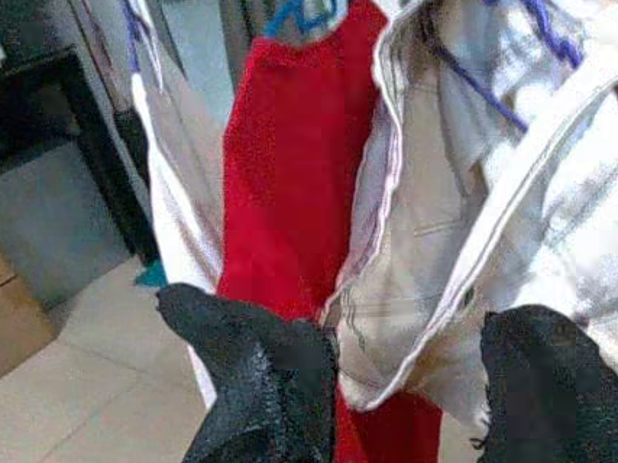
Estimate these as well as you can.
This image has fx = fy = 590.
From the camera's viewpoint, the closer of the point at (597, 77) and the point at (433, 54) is the point at (597, 77).
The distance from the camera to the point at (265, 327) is eight centimetres.
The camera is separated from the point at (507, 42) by thirty-eight centimetres.
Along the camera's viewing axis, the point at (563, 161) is twenty-six centimetres out.
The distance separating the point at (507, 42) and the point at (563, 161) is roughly fifteen centimetres.
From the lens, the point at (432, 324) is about thirty-one centimetres away.
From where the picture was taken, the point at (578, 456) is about six centimetres away.
